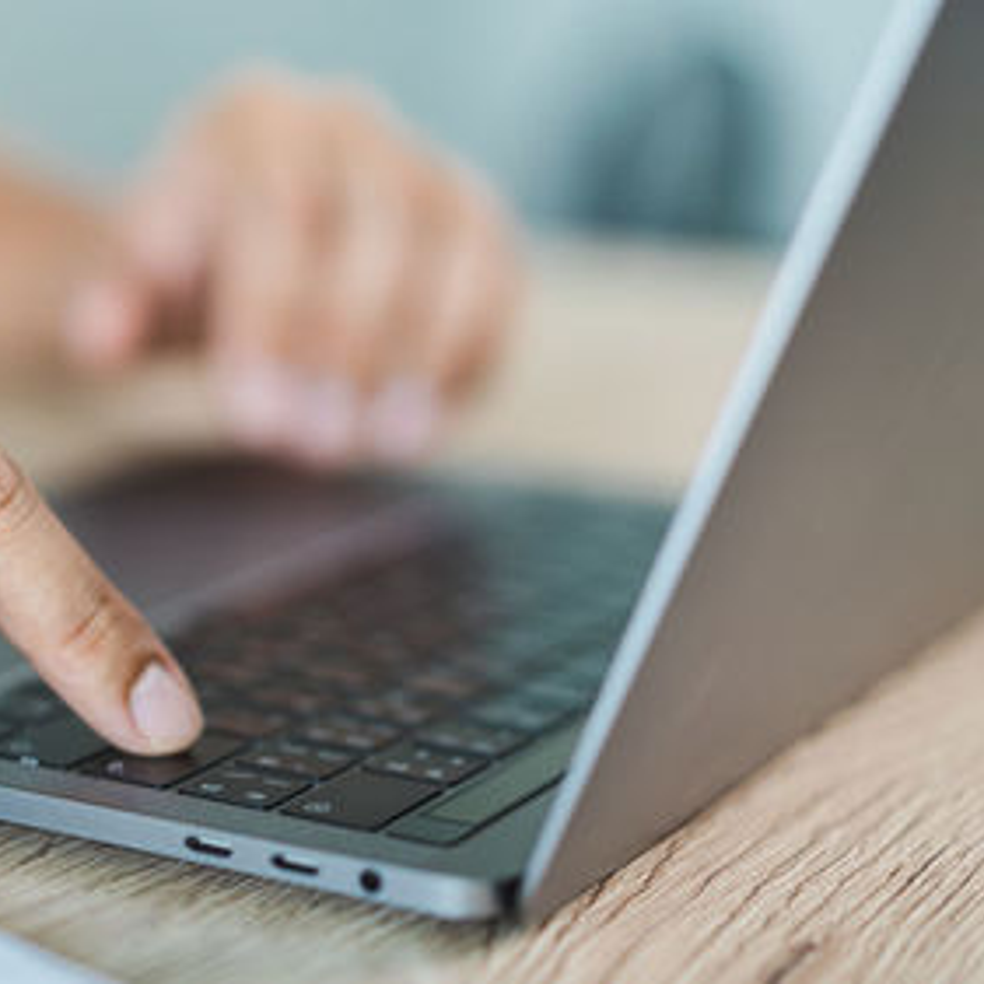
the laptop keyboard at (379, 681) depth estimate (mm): 509
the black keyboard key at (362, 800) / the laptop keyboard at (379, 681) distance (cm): 8.6
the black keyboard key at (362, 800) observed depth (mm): 425
